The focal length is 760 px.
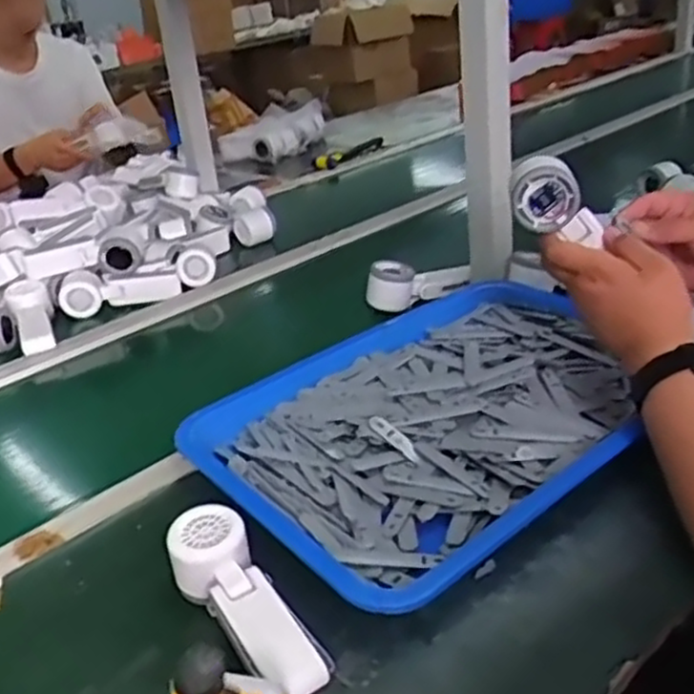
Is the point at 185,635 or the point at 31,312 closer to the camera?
the point at 185,635

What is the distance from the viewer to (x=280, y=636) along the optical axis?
1.674ft

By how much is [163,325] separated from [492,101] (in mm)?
585

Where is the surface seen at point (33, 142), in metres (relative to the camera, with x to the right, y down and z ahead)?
(-0.700, -0.457, 1.698)

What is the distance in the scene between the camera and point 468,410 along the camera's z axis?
2.398ft

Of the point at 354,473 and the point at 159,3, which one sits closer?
the point at 354,473

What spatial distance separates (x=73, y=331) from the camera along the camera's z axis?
1104mm

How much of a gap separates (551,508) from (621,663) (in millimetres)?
132

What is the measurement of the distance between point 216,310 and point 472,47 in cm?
53.1

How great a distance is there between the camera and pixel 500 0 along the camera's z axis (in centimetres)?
82.0

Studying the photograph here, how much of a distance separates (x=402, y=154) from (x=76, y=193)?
81.7 centimetres

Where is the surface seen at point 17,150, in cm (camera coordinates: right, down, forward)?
(-73.1, -43.7, 168.6)

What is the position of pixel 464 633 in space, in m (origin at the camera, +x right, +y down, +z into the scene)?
(0.082, 0.199, 0.529)

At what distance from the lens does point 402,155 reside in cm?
178.9

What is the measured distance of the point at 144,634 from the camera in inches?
22.01

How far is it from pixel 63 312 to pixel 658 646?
88.6cm

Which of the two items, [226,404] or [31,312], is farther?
[31,312]

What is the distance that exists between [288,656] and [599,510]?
27.4 centimetres

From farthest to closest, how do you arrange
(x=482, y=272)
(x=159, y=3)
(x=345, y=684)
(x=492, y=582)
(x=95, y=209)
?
(x=159, y=3)
(x=95, y=209)
(x=482, y=272)
(x=492, y=582)
(x=345, y=684)

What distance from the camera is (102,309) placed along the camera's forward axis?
111.2 cm

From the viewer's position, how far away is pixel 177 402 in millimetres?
1227

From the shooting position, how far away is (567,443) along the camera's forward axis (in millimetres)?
684

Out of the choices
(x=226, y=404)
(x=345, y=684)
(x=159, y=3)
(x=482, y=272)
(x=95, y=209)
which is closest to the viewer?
(x=345, y=684)
